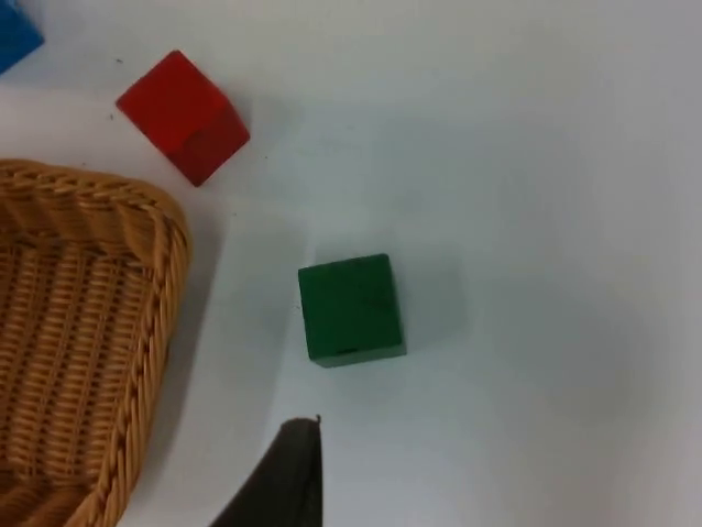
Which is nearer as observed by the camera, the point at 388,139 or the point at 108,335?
the point at 108,335

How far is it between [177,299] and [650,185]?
0.272m

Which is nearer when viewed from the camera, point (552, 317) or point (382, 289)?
point (382, 289)

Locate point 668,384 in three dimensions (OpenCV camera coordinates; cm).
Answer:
(16.9, 6.5, 35.9)

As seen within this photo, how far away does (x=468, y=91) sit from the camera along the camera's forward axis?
1.375 feet

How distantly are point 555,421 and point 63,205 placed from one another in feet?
0.963

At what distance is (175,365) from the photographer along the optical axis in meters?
0.394

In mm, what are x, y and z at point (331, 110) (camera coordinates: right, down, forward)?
(-12, -96, 426)

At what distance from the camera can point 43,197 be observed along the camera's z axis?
1.217 feet

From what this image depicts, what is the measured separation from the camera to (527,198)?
0.396 meters

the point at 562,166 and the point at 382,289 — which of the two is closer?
the point at 382,289

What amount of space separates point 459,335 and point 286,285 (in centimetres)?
10.5

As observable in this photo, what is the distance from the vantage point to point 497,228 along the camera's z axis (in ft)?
1.291

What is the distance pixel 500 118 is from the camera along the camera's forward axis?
1.351 feet

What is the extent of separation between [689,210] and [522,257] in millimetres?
96

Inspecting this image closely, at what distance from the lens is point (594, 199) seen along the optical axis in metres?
0.391

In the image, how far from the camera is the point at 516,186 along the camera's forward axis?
0.399 meters

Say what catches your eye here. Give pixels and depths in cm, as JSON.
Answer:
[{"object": "red cube", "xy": [183, 116], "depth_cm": 37.9}, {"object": "green cube", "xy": [351, 309], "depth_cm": 34.1}]
